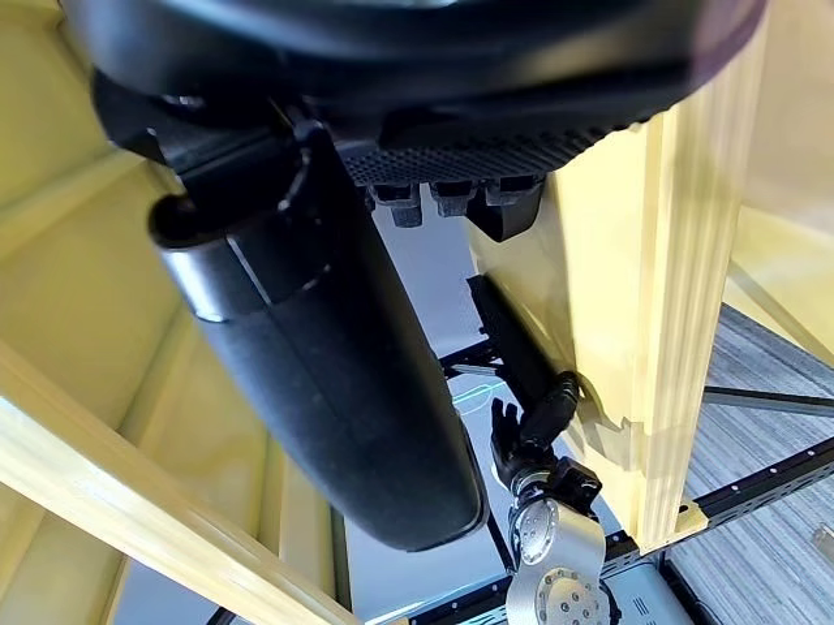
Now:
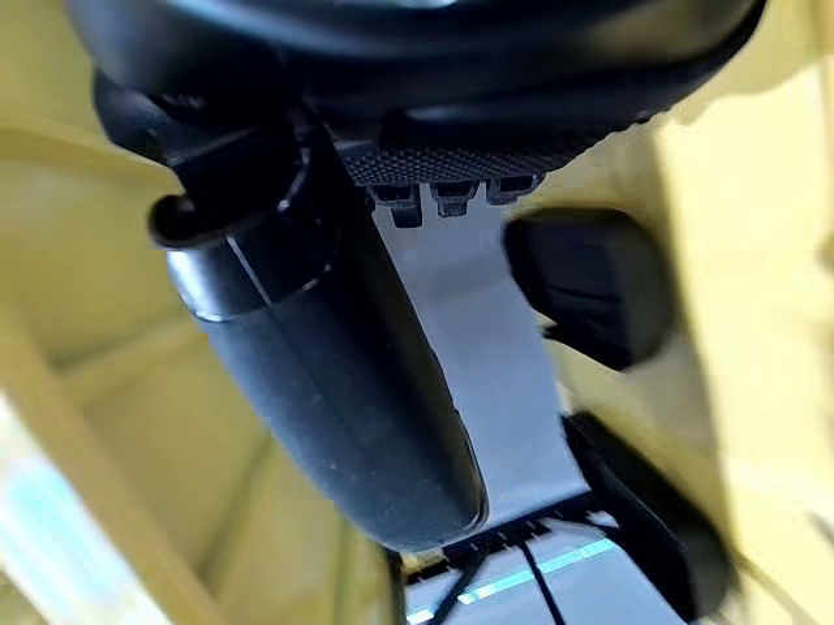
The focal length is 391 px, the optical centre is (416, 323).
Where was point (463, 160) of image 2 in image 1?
on the gripper
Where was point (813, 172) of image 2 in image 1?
hidden
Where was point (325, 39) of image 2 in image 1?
on the gripper
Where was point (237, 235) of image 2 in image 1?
on the gripper
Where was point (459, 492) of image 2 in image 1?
on the gripper
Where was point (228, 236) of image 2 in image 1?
on the gripper
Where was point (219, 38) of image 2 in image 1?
on the gripper
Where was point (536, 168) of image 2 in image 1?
on the gripper
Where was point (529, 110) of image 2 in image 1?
on the gripper
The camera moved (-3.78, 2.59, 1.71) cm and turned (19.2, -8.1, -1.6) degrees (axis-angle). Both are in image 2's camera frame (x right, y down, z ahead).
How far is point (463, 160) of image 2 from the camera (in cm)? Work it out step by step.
In image 1: it moves with the camera, so can't triangulate
Depth ~ 6.8 cm
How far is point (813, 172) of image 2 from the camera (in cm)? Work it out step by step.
In image 1: hidden, so can't triangulate
Depth ~ 15.6 cm
